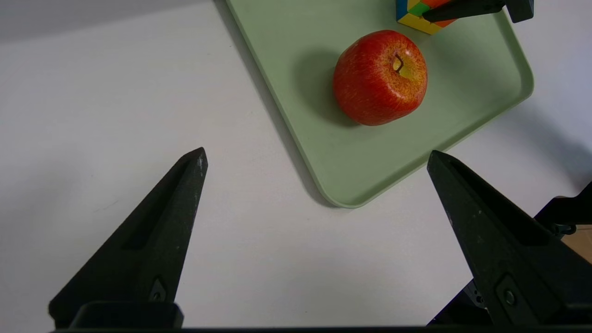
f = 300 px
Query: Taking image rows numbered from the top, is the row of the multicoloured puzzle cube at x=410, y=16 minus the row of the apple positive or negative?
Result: negative
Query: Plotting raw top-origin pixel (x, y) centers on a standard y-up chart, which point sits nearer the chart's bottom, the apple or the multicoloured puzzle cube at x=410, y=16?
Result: the multicoloured puzzle cube
